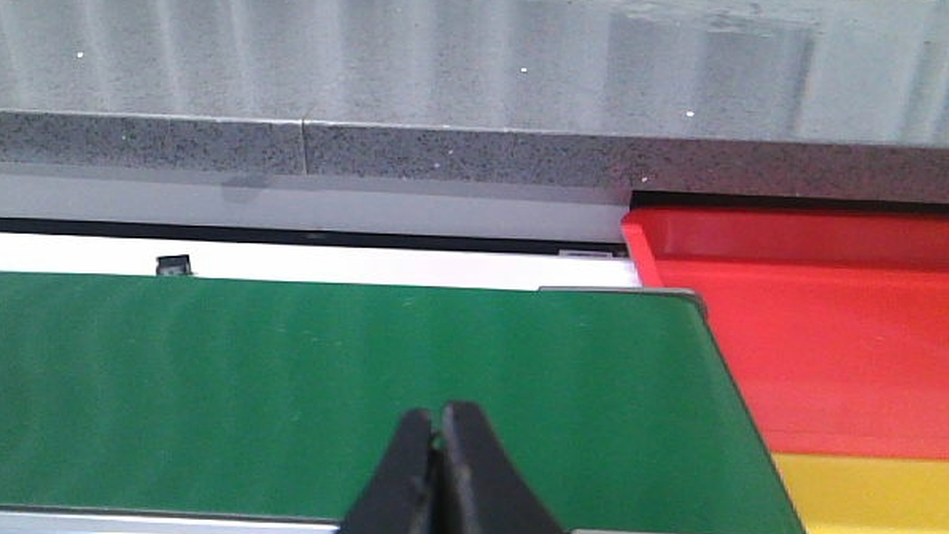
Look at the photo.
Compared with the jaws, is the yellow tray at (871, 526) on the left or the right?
right
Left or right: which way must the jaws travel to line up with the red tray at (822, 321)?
right
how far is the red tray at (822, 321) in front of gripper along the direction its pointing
approx. 13.3 inches
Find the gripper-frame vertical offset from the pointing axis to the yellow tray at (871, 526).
down: 6.0 inches
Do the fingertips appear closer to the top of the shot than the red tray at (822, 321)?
no
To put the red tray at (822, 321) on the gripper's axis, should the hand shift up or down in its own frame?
down
